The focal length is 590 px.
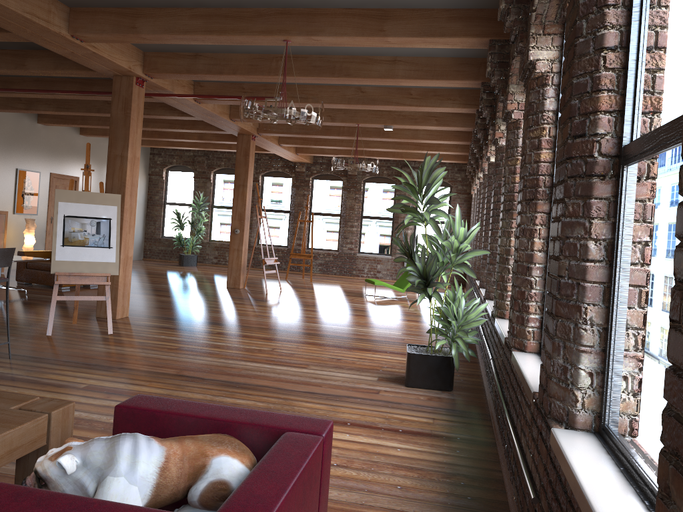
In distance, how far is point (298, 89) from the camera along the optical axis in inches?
337

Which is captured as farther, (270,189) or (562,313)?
(270,189)

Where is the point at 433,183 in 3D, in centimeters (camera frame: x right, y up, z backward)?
(82, 41, -527)

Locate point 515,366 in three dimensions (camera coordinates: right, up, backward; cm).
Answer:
(99, -78, -337)

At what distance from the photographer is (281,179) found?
16856 millimetres

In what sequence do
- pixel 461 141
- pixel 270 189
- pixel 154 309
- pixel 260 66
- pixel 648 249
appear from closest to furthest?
pixel 648 249, pixel 260 66, pixel 154 309, pixel 461 141, pixel 270 189

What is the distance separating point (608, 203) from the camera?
2.15 m

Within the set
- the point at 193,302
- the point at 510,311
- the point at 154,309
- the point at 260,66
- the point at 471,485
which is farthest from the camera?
the point at 193,302

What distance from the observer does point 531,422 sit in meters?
2.67

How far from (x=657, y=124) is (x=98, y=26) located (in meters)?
5.57

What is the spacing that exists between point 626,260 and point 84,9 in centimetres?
579

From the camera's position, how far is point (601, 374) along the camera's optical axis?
214cm

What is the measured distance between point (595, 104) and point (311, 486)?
1702 millimetres

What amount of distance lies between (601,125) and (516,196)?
293 cm

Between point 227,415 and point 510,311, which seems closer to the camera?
point 227,415

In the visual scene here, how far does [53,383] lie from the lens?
15.1ft

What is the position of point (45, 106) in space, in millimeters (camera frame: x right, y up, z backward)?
(-5495, 2274, -10976)

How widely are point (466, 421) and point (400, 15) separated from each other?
3524mm

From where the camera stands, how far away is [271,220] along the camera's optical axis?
664 inches

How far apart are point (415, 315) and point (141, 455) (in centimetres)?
815

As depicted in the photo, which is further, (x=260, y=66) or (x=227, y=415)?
(x=260, y=66)

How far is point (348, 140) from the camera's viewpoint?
12.9m

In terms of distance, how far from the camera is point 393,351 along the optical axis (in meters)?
6.77
